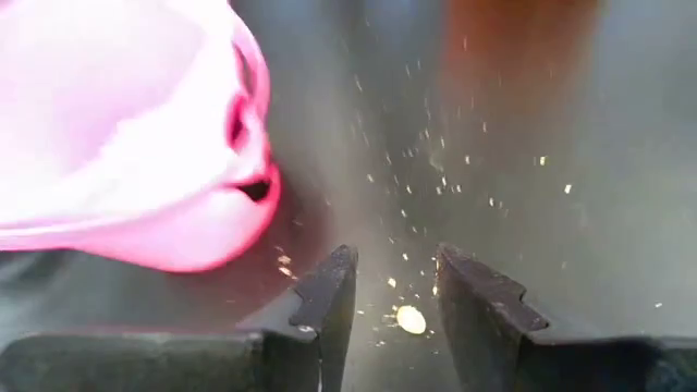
Prompt: Figure out whether the surface at (313, 314) or the surface at (241, 197) is nearer the camera.
Response: the surface at (313, 314)

Prompt: camera to the surface at (349, 70) distance pls
Response: roughly 27.1 centimeters

Prompt: Report the depth value at the surface at (95, 220).
Response: roughly 11.6 centimeters

Prompt: camera to the surface at (448, 280) distance pls
Response: roughly 9.1 centimeters

Prompt: What's the depth of the surface at (337, 52) in this frame?
Response: roughly 28.1 centimeters

Prompt: Compute the depth of the surface at (469, 156) in camera coordinates.
Response: roughly 22.3 centimeters

Prompt: Estimate the distance that separates the surface at (313, 314) and the surface at (469, 156).
Response: roughly 18.6 centimeters

